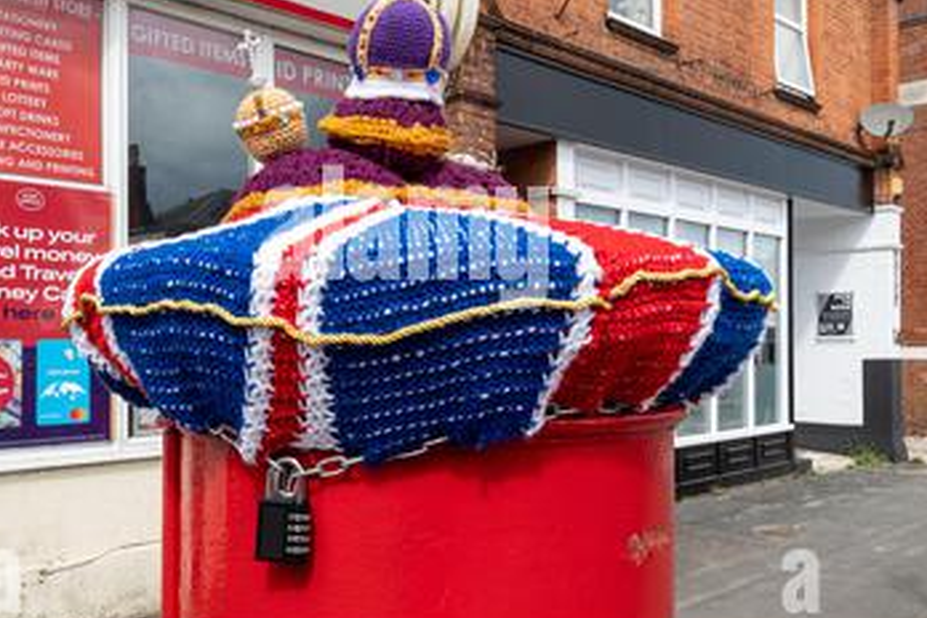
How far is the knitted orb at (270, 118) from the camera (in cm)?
163.3
